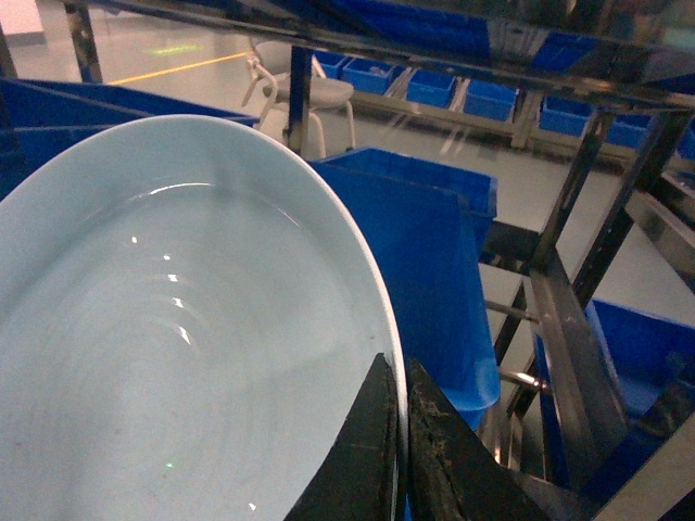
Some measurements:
farther object (the spot at pixel (348, 482) | the tray at (164, 347)) = The tray at (164, 347).
the spot at pixel (64, 358) depth = 6 in.
shallower of the spot at pixel (27, 305) and the spot at pixel (220, 439) = The spot at pixel (220, 439).
the spot at pixel (387, 428) range from camera = 3 in.
the spot at pixel (19, 191) camera distance = 6 in.
range to the spot at pixel (211, 318) = 5 in.
straight-line distance the tray at (164, 347) to the spot at pixel (348, 482) = 4 in.
